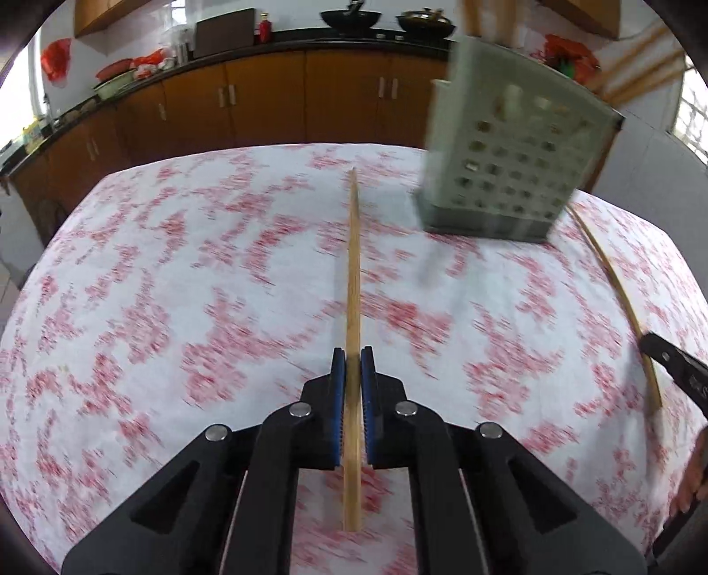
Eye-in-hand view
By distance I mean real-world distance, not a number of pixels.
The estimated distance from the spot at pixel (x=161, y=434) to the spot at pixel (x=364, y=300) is 0.13 meters.
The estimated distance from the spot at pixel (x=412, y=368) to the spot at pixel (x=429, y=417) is 0.06 meters.
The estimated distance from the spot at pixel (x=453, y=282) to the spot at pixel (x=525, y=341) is 0.06 meters.
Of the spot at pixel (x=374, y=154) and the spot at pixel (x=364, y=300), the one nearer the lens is the spot at pixel (x=364, y=300).
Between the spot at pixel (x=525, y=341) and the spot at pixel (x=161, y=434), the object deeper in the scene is the spot at pixel (x=525, y=341).
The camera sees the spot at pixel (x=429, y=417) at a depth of 0.07 meters.
